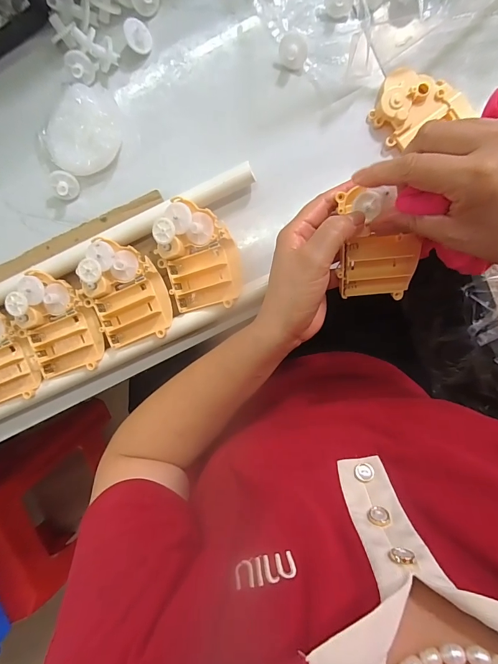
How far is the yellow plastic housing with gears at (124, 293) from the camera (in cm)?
32.4
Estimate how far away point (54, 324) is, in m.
0.317
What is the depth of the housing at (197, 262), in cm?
31.7
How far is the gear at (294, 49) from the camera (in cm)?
32.3
